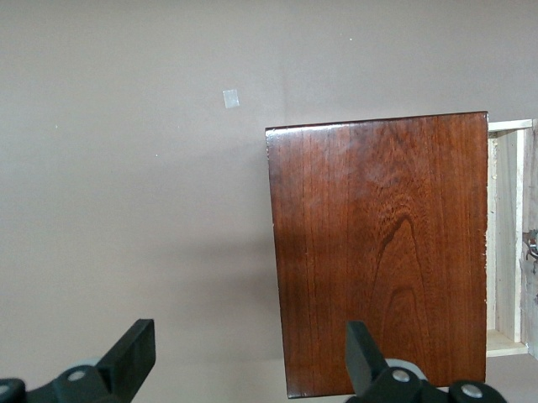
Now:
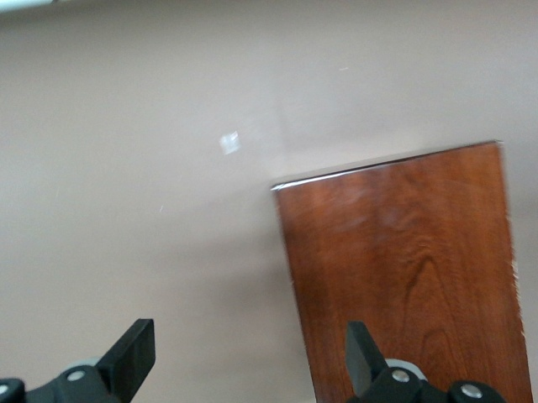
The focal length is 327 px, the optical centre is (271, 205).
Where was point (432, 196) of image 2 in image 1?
[417, 158]
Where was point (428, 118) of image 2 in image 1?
[426, 99]
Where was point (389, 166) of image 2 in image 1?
[379, 124]
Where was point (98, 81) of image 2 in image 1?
[109, 20]
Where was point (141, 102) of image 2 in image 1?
[149, 48]
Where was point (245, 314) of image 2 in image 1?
[226, 269]
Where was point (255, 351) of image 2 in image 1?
[231, 306]
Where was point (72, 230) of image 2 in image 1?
[67, 166]
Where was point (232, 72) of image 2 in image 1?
[241, 29]
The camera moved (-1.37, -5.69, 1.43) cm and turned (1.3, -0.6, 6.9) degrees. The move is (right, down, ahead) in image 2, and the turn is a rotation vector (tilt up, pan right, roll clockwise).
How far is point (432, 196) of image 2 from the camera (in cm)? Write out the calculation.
In image 1: (417, 158)
Lens distortion: small
Corrected for the turn = (417, 158) rotated by (-1.3, 0.6, -6.9) degrees = (414, 148)
Disparity in y = 148 - 196 = -48 px
Pixels from centre = 148 - 205 = -57 px
Depth = (focal length · move down - pixels from centre · move ahead) / disparity = (327 · (-5.69) - (-57) · 1.43) / (-48) = (-1860.63 - (-81.51)) / (-48) = -1779.12 / (-48) = 37.1 cm
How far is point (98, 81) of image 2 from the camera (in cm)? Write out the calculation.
In image 1: (109, 20)
Lens distortion: small
Corrected for the turn = (109, 20) rotated by (-1.3, 0.6, -6.9) degrees = (95, 51)
Disparity in y = 51 - 81 = -30 px
Pixels from centre = 51 - 205 = -154 px
Depth = (focal length · move down - pixels from centre · move ahead) / disparity = (327 · (-5.69) - (-154) · 1.43) / (-30) = (-1860.63 - (-220.22)) / (-30) = -1640.41 / (-30) = 54.7 cm
